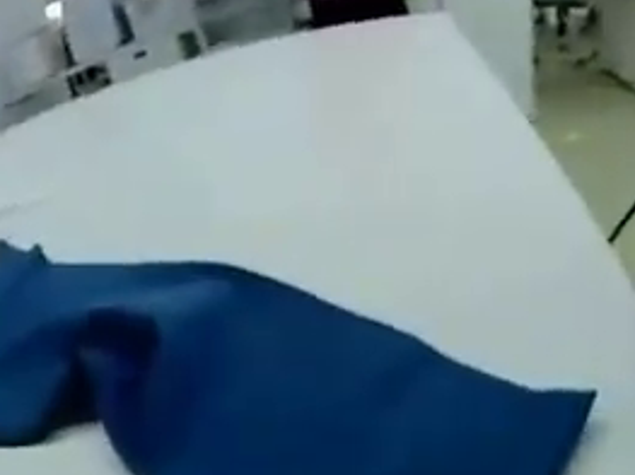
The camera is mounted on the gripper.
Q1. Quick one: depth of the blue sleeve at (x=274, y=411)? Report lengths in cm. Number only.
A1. 15.4

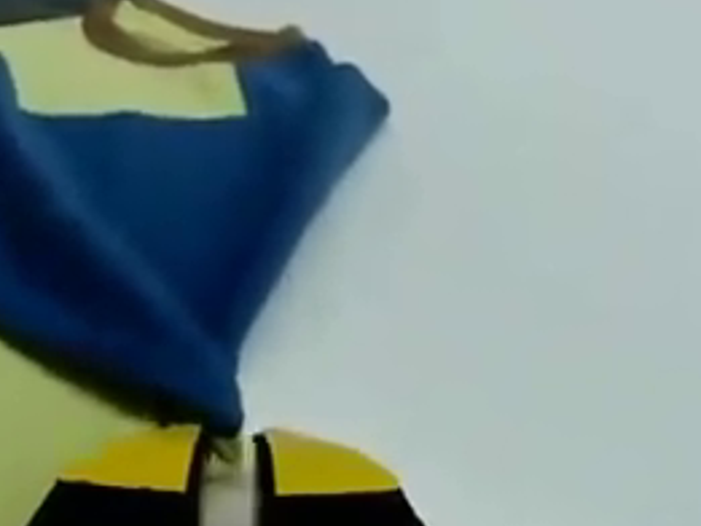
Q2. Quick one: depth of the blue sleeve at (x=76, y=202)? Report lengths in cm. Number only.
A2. 16.4

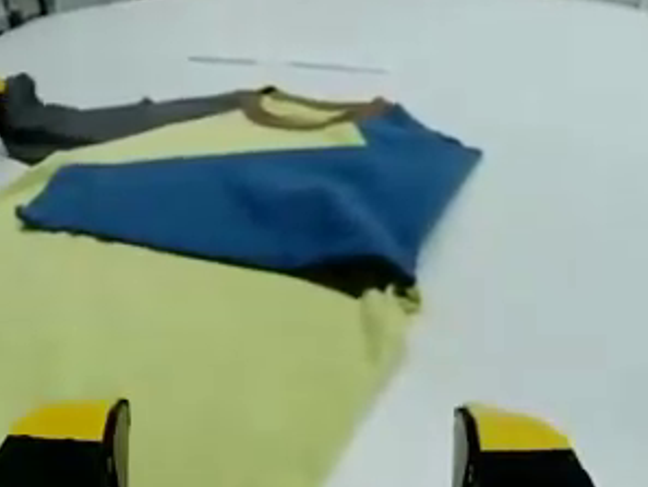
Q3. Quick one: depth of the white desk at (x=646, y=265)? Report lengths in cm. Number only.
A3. 21.0

